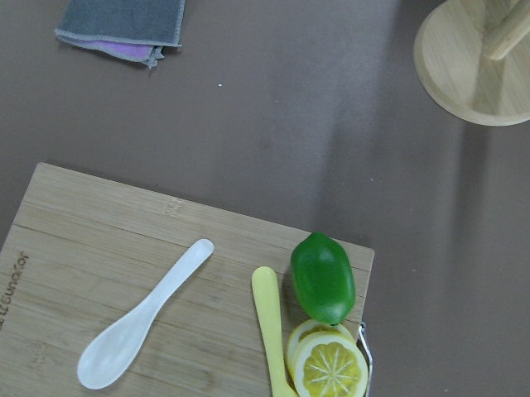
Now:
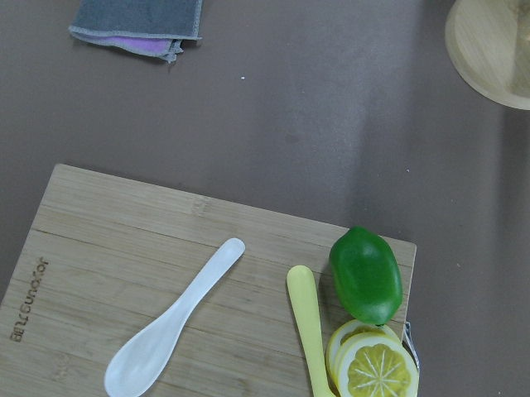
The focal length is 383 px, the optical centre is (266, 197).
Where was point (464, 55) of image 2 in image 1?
[430, 70]
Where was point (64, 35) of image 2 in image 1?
[50, 37]
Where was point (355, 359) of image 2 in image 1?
[311, 355]
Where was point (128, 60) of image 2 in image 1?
[111, 64]
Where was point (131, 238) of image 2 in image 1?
[107, 236]
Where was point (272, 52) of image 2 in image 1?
[249, 61]
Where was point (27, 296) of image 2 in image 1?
[8, 288]
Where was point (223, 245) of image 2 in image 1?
[193, 245]
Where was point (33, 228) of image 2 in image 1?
[15, 224]
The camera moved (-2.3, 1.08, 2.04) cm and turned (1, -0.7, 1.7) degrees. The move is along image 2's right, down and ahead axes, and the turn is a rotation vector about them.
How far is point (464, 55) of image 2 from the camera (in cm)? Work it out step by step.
In image 1: (430, 70)
Lens distortion: small
With the camera's turn undone = (430, 70) rotated by (-1, 0.7, -1.7) degrees = (431, 72)
Shift in x = 431 - 464 = -33 px
Pixels from centre = 431 - 266 = 165 px
Depth = (focal length × move right - pixels from centre × move ahead) / shift = (383 × (-2.3) - 165 × 2.04) / (-33) = (-880.9 - 336.6) / (-33) = -1217.5 / (-33) = 36.9 cm
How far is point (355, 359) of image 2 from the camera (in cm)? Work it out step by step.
In image 1: (311, 355)
Lens distortion: small
With the camera's turn undone = (311, 355) rotated by (-1, 0.7, -1.7) degrees = (321, 362)
Shift in x = 321 - 355 = -34 px
Pixels from centre = 321 - 266 = 55 px
Depth = (focal length × move right - pixels from centre × move ahead) / shift = (383 × (-2.3) - 55 × 2.04) / (-34) = (-880.9 - 112.2) / (-34) = -993.1 / (-34) = 29.2 cm
